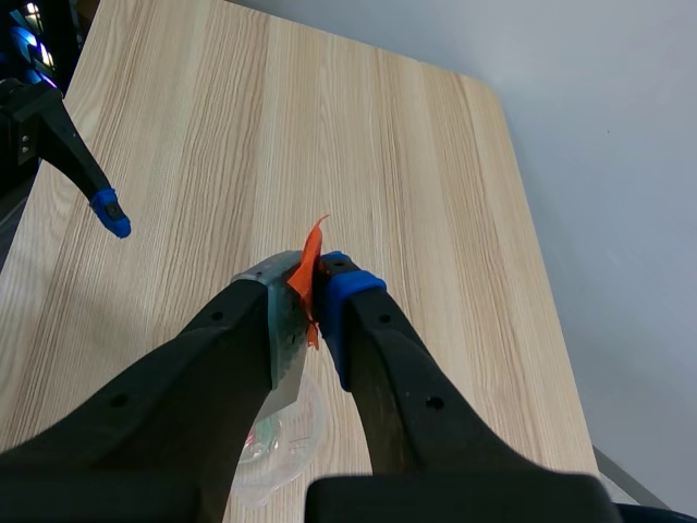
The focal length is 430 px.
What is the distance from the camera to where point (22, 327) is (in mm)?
340

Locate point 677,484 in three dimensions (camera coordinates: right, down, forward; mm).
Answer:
(887, 619, 1156)

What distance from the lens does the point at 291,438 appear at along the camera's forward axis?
1.229ft

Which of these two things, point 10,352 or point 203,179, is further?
point 203,179

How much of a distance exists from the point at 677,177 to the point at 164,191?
29.50 inches

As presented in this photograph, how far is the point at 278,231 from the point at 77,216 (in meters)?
0.19

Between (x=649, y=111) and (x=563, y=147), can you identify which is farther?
(x=563, y=147)

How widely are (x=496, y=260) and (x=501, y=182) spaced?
14.0cm

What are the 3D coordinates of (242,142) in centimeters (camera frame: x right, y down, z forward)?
(-13.2, -13.7, 49.6)

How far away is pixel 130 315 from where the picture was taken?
0.37m

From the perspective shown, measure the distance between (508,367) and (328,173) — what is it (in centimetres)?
31.3

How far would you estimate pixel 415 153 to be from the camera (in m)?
0.59

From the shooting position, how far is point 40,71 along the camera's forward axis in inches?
39.51

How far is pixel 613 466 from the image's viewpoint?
1.28 metres

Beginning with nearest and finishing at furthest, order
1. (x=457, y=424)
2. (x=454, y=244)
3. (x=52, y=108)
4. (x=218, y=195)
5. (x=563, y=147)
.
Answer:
(x=457, y=424) → (x=52, y=108) → (x=218, y=195) → (x=454, y=244) → (x=563, y=147)

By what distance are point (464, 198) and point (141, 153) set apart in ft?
1.32

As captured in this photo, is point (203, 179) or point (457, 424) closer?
point (457, 424)

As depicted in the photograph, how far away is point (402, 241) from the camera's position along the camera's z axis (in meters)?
0.52

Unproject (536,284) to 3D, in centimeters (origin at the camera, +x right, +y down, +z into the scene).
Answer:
(24.1, 3.4, 56.4)

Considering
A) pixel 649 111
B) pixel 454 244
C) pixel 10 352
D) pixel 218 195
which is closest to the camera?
pixel 10 352

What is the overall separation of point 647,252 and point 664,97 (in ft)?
0.96

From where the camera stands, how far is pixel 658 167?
2.217 feet

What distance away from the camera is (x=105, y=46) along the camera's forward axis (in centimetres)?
48.5
